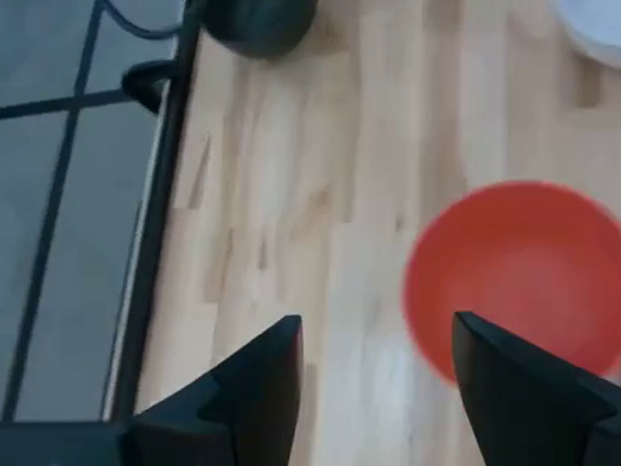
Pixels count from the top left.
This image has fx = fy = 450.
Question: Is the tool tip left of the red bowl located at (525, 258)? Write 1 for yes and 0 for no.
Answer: 1

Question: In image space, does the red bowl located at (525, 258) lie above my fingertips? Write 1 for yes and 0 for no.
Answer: 1.

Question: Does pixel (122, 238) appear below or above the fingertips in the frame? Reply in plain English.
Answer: Pixel (122, 238) appears above the fingertips in the frame.

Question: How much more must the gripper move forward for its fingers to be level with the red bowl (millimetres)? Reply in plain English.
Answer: 237 mm ahead.

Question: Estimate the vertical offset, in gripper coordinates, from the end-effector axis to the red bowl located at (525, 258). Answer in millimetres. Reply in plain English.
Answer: Move the gripper 68 mm down.

